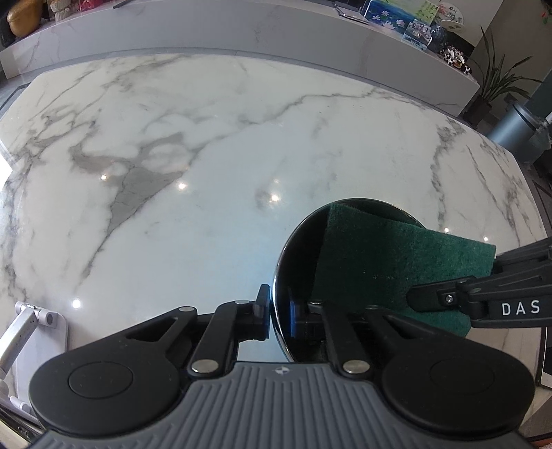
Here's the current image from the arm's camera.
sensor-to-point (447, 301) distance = 5.2 inches
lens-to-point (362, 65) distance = 45.3 inches
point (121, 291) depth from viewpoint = 7.0 inches
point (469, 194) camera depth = 12.5 inches
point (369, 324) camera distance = 3.4 inches
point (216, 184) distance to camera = 9.4 inches
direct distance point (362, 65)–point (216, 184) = 53.2 inches
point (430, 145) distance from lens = 13.6 inches
